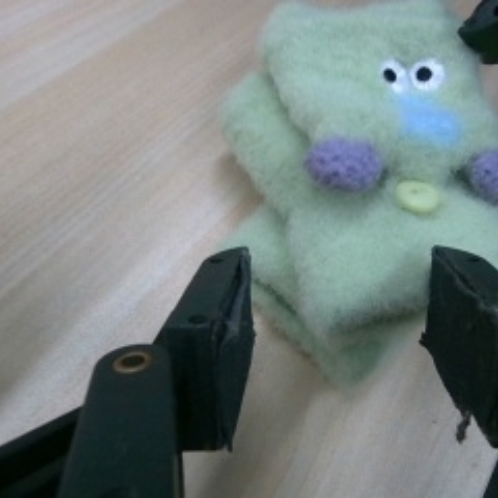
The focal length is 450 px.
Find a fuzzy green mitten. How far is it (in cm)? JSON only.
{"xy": [376, 146], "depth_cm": 11.2}
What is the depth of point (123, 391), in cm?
6.0
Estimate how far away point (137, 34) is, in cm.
17.7
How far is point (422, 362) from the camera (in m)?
0.139
